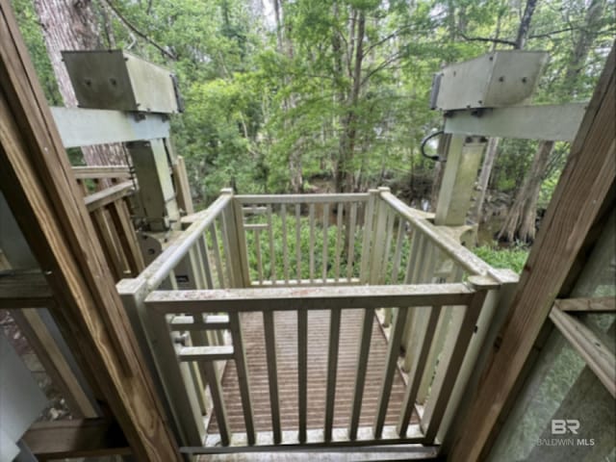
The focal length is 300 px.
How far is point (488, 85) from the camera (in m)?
0.869
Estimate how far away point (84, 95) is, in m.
0.921
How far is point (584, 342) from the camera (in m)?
0.539
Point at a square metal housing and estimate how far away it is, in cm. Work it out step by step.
Position in the image: (120, 82)
Edges: (66, 67), (177, 97)
Span in the image = √((177 − 66)² + (97 − 67)²) = 115 px
Actual span ≈ 35.1 cm
Depth = focal length × actual span / span in the image = 300 × 35.1 / 115 = 91.6 cm
